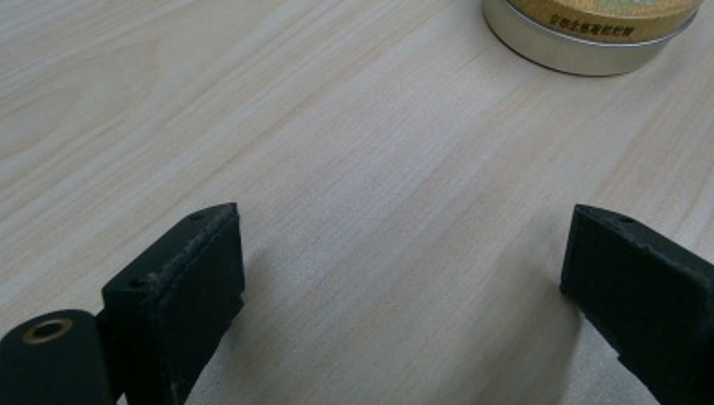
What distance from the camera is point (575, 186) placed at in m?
0.116

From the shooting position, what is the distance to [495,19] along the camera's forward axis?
14.0 centimetres

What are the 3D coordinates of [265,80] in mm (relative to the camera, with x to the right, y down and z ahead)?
(-31, -42, 138)

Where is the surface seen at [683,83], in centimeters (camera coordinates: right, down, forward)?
(11.3, -4.1, 13.3)

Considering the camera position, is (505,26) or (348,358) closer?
(348,358)

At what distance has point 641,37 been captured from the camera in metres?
0.119

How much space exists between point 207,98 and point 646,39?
0.142m

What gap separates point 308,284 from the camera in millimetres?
105

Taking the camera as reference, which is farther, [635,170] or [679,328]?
[635,170]

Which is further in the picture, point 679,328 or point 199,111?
point 199,111

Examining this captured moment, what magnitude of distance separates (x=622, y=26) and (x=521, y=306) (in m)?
0.089

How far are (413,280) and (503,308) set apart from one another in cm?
2.4

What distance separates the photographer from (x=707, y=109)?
12.8 centimetres

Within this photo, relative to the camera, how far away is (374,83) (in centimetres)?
13.6

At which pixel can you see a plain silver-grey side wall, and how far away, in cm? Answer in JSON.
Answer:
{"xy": [569, 48], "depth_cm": 12.6}

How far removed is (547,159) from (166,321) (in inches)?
4.33

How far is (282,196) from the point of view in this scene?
0.117 meters

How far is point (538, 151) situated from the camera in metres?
0.122
